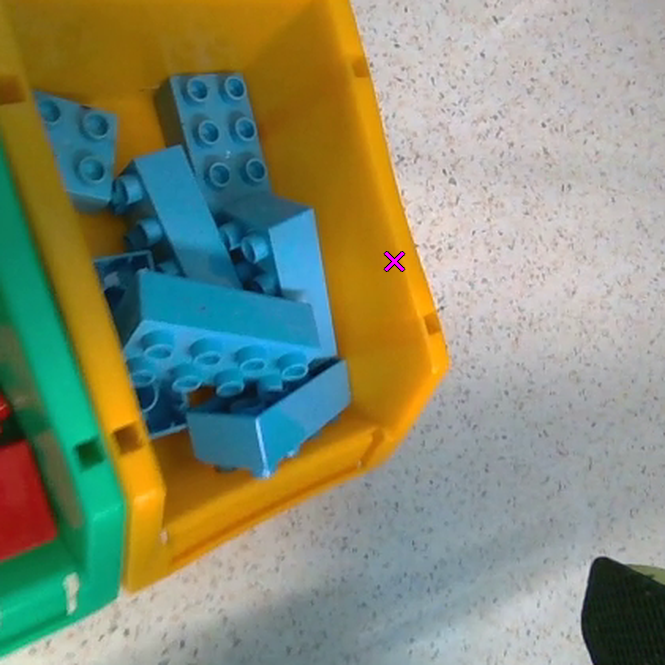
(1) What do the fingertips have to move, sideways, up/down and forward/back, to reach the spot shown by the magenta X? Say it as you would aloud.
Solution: Right: thirty-five millimetres, then up: ten millimetres, then forward: one hundred thirty-six millimetres.
